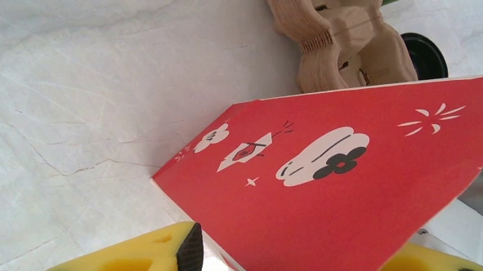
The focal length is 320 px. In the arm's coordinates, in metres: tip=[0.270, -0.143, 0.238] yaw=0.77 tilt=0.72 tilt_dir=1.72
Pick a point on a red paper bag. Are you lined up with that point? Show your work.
Red paper bag: at (351, 165)
Going straight down, the gripper lands at: (216, 216)
Error right in the picture ≈ 0.034 m
Error up in the picture ≈ 0.020 m
Picture right, in the arm's axes = (cos(yaw), sin(yaw)) = (cos(0.77), sin(0.77)) = (0.718, 0.696)
Picture up, in the arm's axes = (-sin(yaw), cos(yaw)) = (-0.696, 0.718)
Move = error right × picture right + error up × picture up = 0.034 × (0.718, 0.696) + 0.020 × (-0.696, 0.718) = (0.010, 0.038) m
Goal = tip + move = (0.270, -0.143) + (0.010, 0.038) = (0.280, -0.105) m
Distance to move = √(0.010² + 0.038²) = 0.039 m
Lined up (within 0.02 m)? 0.039 ≥ 0.02, so no
